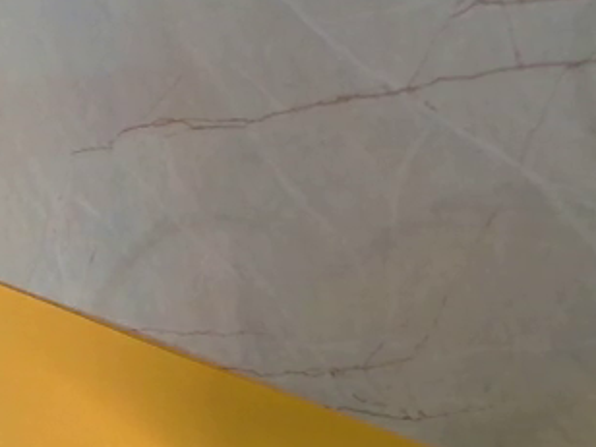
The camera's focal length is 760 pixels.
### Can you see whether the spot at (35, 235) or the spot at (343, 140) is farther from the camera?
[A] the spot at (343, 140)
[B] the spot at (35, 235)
B

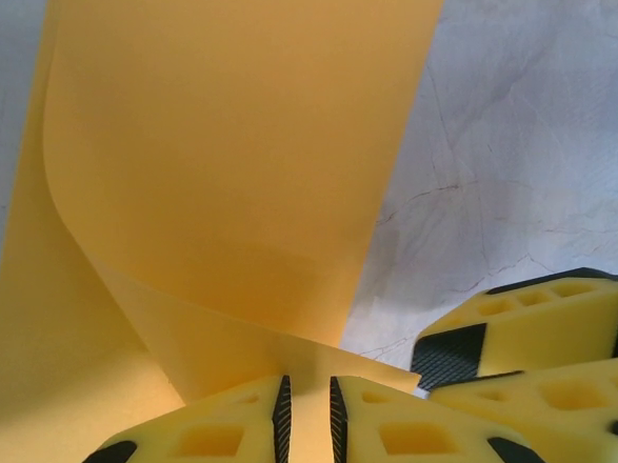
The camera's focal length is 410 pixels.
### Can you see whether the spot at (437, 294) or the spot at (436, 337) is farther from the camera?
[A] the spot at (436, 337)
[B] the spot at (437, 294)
B

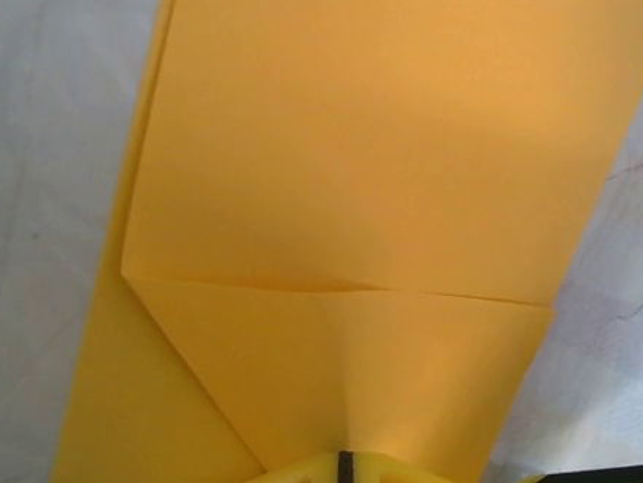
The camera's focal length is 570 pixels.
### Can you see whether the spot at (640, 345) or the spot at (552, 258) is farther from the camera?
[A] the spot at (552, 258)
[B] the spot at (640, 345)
B

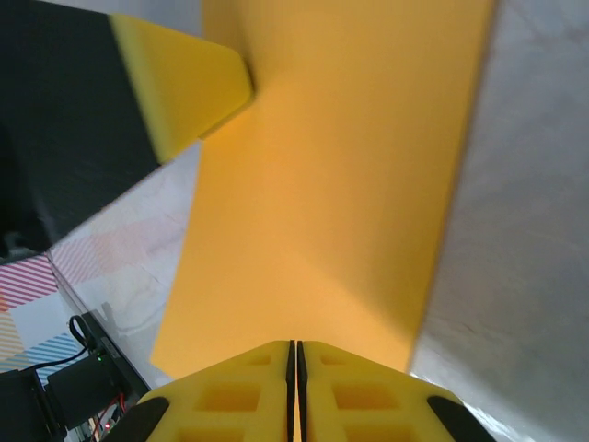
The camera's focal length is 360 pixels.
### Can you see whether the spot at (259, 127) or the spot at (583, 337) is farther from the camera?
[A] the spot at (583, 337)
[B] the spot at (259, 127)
B

